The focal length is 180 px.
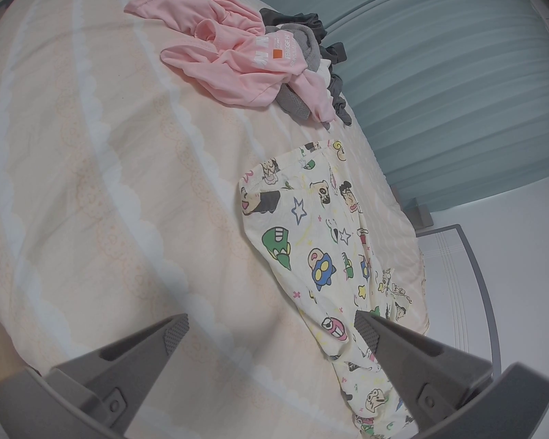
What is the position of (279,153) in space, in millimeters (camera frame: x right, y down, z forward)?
(6, -87, 228)

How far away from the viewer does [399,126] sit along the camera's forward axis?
3.663 feet

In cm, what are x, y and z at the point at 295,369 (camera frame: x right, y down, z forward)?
(2.3, 15.6, 14.8)

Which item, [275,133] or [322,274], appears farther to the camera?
[275,133]

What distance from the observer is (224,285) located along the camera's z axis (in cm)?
12.7

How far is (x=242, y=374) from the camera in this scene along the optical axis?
0.11 metres

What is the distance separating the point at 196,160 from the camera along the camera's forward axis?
14.0cm

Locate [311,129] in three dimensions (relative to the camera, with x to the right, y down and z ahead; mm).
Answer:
(75, -183, 336)

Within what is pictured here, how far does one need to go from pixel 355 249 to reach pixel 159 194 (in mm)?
301

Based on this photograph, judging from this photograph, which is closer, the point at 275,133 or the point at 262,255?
the point at 262,255

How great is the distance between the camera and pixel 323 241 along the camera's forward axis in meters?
0.22

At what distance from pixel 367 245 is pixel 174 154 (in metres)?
0.35

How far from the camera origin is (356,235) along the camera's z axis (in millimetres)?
323

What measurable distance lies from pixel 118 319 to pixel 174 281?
4.2 centimetres

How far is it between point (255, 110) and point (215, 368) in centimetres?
28.2

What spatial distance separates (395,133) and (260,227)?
154.6cm

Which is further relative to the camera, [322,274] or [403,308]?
[403,308]

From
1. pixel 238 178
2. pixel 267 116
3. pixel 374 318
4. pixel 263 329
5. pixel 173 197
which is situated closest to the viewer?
pixel 374 318

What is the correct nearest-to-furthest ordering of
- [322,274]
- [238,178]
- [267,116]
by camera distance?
[238,178]
[322,274]
[267,116]

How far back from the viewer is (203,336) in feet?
0.33

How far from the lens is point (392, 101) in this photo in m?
1.04

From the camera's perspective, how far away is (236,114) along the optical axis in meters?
0.19

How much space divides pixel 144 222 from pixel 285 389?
196 millimetres
